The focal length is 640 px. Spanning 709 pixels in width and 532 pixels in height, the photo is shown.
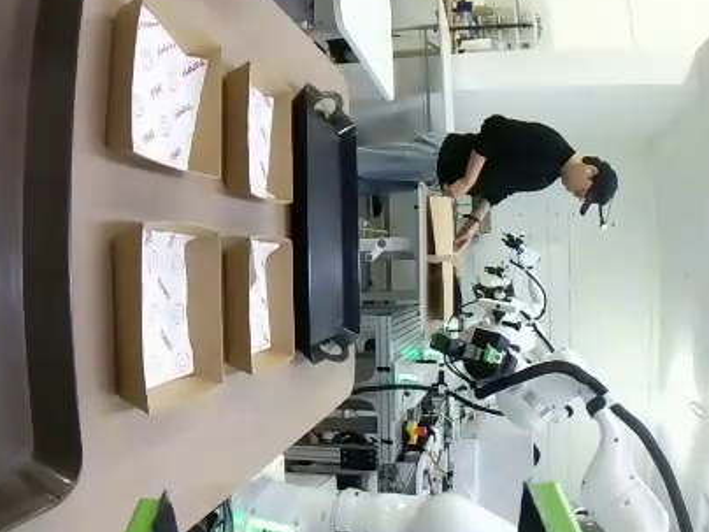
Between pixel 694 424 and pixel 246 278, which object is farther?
pixel 694 424

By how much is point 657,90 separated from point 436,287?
10.346 ft

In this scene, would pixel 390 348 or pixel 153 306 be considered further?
pixel 390 348

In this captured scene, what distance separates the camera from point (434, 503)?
0.961 metres

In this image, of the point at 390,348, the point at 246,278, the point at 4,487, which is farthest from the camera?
the point at 390,348

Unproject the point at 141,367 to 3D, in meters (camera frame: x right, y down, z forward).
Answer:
(-0.158, 0.074, 0.448)

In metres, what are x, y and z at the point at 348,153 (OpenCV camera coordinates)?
(-0.011, -0.194, 1.086)

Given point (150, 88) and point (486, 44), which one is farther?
point (486, 44)

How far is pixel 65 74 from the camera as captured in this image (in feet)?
1.182

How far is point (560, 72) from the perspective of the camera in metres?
4.607

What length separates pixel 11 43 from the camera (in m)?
0.336

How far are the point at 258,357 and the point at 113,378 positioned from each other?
0.283 metres

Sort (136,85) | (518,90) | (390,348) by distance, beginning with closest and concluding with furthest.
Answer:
(136,85), (390,348), (518,90)

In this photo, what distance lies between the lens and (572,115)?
191.34 inches

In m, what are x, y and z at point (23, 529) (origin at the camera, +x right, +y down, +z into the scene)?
(-0.207, 0.161, 0.335)

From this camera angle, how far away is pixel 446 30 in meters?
3.723

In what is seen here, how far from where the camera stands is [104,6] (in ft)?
1.431

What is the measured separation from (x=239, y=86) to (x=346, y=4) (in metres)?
0.833

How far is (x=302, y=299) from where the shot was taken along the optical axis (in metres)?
0.847

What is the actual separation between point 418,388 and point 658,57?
3538 mm

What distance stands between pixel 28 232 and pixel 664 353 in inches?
212.21

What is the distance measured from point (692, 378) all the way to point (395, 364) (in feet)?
10.727

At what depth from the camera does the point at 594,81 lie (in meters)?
4.549
